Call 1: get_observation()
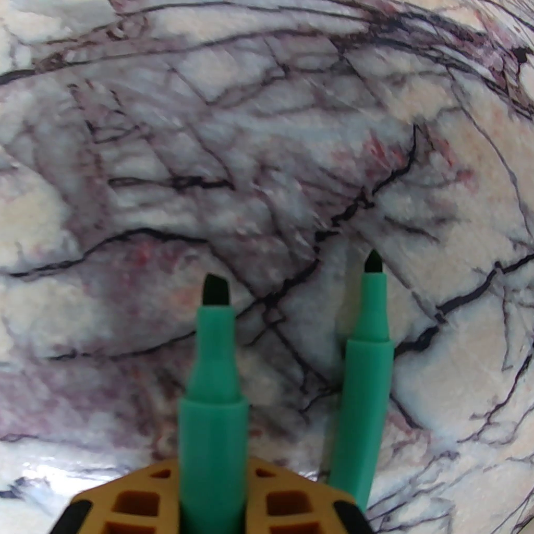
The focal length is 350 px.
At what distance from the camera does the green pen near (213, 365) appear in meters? 0.068 m from the camera.
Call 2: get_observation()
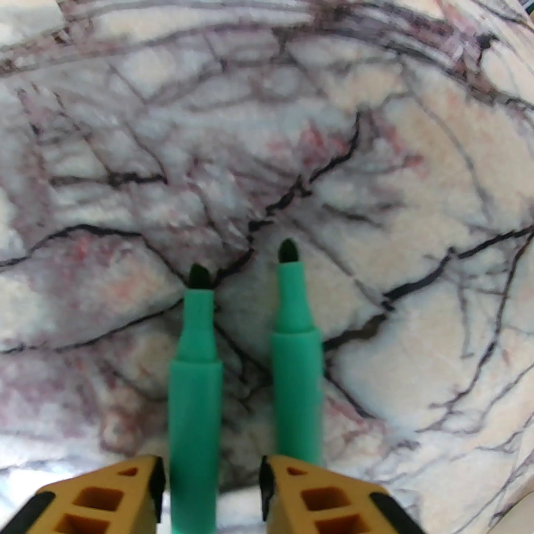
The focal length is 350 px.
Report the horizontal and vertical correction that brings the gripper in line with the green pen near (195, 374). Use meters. Just 0.007 m left and 0.018 m up.
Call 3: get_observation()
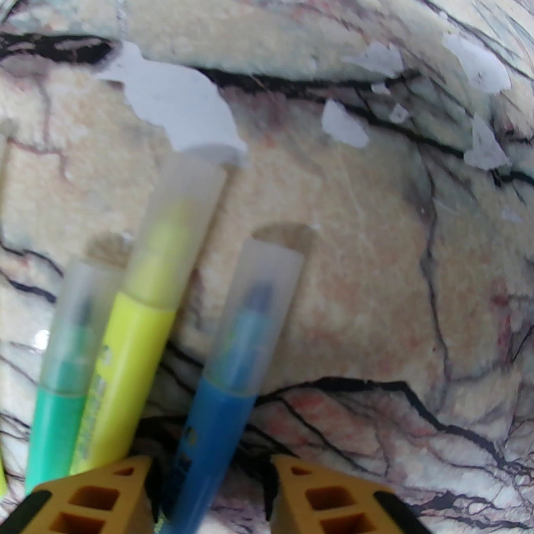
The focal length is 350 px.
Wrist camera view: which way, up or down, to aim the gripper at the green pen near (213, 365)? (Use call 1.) Up, in its own frame.
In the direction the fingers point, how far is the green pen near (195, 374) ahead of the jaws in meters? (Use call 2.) Looks like 0.011 m.
